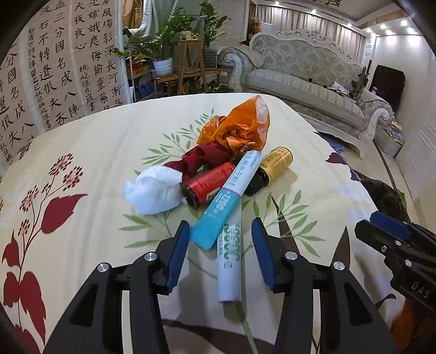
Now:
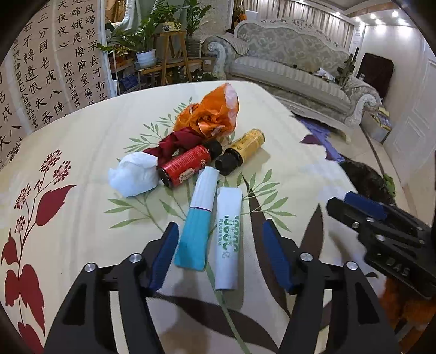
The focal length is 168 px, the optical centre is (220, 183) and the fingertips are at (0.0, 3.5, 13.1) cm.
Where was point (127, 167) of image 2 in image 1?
[147, 182]
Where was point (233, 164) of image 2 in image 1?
[259, 183]
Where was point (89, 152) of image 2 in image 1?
[103, 160]
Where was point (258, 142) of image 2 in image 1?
[286, 161]
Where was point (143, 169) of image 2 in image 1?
[166, 186]
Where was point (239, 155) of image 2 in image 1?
[265, 174]
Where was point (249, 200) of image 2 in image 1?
[279, 223]
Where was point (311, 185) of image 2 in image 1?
[339, 208]
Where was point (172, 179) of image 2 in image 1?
[199, 199]
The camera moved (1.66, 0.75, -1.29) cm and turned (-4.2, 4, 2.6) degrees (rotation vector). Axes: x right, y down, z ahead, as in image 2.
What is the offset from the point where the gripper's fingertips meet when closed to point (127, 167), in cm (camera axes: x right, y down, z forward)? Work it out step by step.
Same point in image 1: (147, 182)
Lens distortion: too large to triangulate
Depth ≈ 12.8 cm
Right of the camera ≈ -8.0 cm
Down from the camera ≈ -1.4 cm
From the fingertips = (right, down, depth) - fingertips = (-8.0, -1.4, 12.8) - (0.0, 3.5, 13.1) = (-8.0, -4.9, -0.3) cm
Between the fingers? no
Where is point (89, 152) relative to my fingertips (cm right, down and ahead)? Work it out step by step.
Same point in image 1: (103, 160)
Lens distortion: too large to triangulate
Depth ≈ 18.6 cm
Right of the camera ≈ -19.0 cm
Down from the camera ≈ -4.5 cm
From the fingertips = (right, down, depth) - fingertips = (-19.0, -4.5, 18.6) - (0.0, 3.5, 13.1) = (-19.0, -8.0, 5.5) cm
Between the fingers? no
